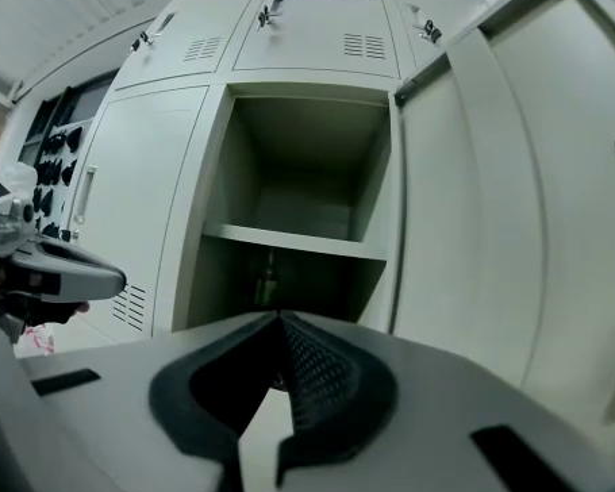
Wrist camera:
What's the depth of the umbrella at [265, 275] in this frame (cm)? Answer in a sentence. I'd estimate 57.0cm.
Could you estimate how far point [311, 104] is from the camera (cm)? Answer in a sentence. That's 27.7cm.
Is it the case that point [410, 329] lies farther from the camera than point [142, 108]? nope
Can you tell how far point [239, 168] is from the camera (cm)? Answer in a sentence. It's 39.3cm away.
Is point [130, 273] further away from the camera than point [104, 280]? yep
